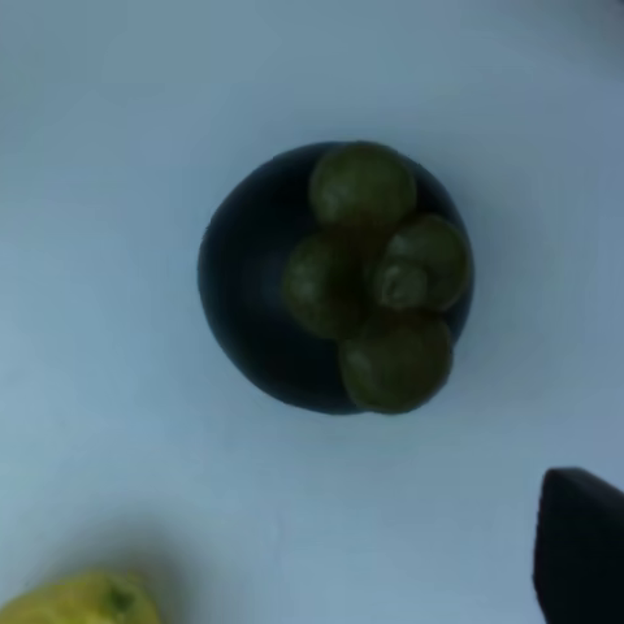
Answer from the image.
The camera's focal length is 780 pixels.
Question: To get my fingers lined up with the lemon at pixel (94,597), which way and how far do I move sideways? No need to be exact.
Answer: left 0.03m

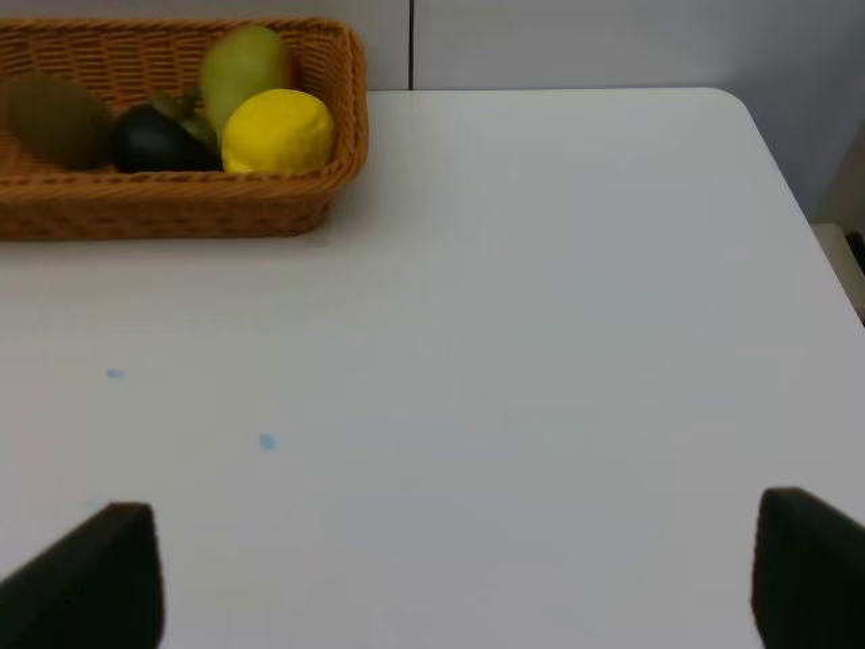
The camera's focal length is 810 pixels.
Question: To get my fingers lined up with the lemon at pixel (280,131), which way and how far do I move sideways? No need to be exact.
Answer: left 0.10m

